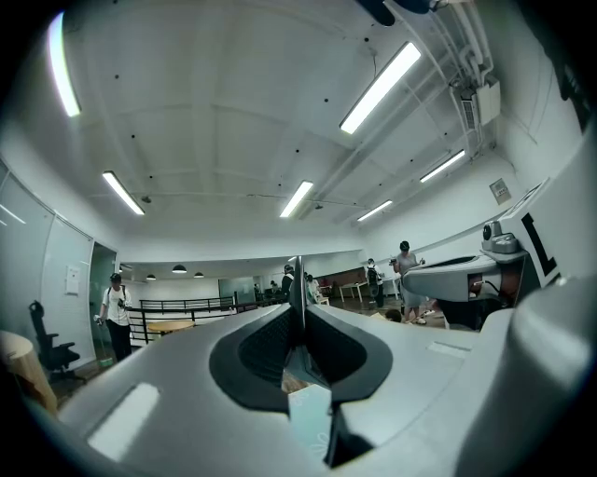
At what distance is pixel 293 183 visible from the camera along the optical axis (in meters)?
3.290

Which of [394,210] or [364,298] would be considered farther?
[364,298]

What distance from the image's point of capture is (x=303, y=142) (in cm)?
228.9

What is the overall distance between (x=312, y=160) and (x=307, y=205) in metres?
1.554

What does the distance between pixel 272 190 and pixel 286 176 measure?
565 mm

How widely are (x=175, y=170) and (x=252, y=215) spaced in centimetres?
235.8

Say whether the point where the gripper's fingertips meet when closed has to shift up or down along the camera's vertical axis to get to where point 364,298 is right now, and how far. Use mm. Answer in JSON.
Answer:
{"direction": "down", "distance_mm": 2626}

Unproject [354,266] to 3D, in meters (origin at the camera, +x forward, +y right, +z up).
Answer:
(5.868, 2.511, -1.357)

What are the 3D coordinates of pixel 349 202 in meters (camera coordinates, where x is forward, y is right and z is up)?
(4.262, 1.667, 1.074)

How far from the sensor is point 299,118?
6.118ft

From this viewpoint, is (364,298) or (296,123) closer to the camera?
(296,123)

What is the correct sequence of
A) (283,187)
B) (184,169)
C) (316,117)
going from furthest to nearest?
(283,187) > (184,169) > (316,117)

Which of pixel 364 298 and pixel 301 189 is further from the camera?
pixel 364 298

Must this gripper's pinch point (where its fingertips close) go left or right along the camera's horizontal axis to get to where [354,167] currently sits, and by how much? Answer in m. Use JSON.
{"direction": "right", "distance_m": 1.217}

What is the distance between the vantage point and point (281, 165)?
2737 mm

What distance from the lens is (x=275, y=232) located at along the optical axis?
4307 millimetres

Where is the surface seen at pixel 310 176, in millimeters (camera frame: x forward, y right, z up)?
(3145, 310, 1406)

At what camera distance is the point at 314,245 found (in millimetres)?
4759

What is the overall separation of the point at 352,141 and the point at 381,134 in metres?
0.576

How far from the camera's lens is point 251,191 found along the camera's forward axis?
10.914 ft

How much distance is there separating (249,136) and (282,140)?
22.50 inches

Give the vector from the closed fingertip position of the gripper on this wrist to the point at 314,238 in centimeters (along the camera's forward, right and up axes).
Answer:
(474.3, 61.3, -4.2)

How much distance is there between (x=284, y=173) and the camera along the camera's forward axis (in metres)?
2.973

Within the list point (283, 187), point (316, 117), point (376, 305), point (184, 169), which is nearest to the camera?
point (316, 117)

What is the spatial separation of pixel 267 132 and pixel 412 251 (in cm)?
521.5

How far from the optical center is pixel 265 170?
282.3cm

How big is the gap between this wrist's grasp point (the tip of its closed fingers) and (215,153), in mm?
3009
